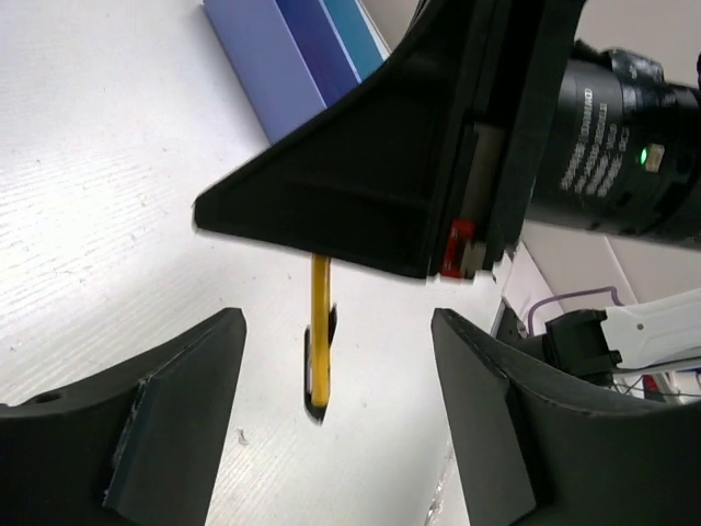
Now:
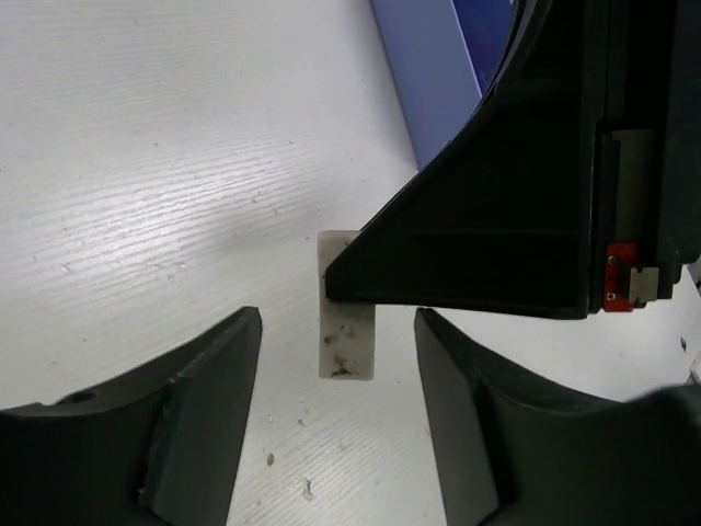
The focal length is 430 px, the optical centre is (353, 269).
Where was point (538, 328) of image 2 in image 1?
[392, 280]
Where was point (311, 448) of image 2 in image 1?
[237, 404]
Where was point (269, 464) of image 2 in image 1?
hidden
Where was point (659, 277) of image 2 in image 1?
moved
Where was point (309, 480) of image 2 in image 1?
[241, 429]
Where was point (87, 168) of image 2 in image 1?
out of view
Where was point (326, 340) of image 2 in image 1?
moved
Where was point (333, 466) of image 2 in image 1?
[258, 414]
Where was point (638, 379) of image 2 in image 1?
[468, 308]
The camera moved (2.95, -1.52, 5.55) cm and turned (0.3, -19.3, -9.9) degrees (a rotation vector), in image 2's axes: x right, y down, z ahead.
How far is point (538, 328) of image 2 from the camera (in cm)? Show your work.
Match in image 1: (392, 280)
Lens distortion: small
Without the rotation = (392, 280) rotated by (-0.3, 19.3, 9.9) degrees = (545, 304)
Shift in y = 304 − 328 = -24 px
Pixels from centre = 304 − 269 = 35 px
Depth = (focal length × move down − pixels from centre × move ahead) ÷ shift = (430 × (-1.52) − 35 × 5.55) ÷ (-24) = (-653.6 − 194.25) ÷ (-24) = -847.85 ÷ (-24) = 35.3 cm
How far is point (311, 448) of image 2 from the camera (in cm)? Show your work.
Match in image 1: (237, 404)
Lens distortion: small
Without the rotation = (237, 404) rotated by (-0.3, 19.3, 9.9) degrees = (363, 392)
Shift in y = 392 − 448 = -56 px
Pixels from centre = 392 − 269 = 123 px
Depth = (focal length × move down − pixels from centre × move ahead) ÷ shift = (430 × (-1.52) − 123 × 5.55) ÷ (-56) = (-653.6 − 682.65) ÷ (-56) = -1336.25 ÷ (-56) = 23.9 cm
